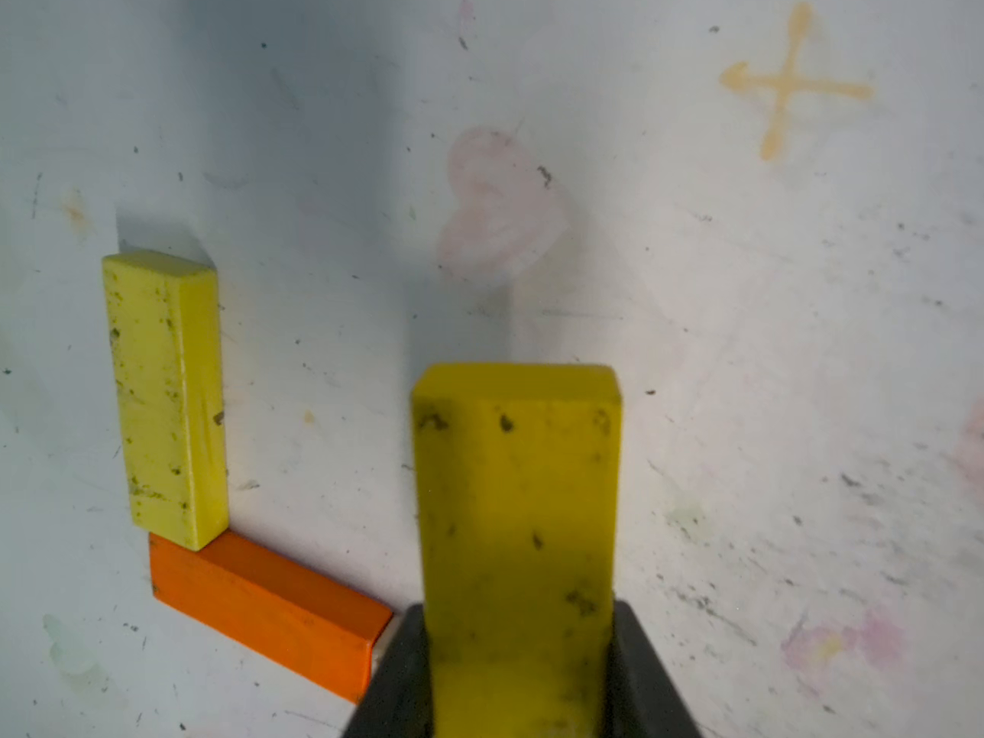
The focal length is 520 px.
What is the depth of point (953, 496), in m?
0.108
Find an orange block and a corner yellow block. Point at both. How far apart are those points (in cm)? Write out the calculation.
Orange block: at (268, 607), depth ≈ 16.6 cm
Corner yellow block: at (168, 402), depth ≈ 15.6 cm
Difference across the image ≈ 6.8 cm
Depth difference = 16.6 - 15.6 = 1.0 cm
Straight-line distance = sqrt(difference across the image^2 + depth difference^2) = sqrt(6.8^2 + 1.0^2) = 6.9 cm
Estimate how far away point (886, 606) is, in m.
0.119
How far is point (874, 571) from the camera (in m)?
0.117
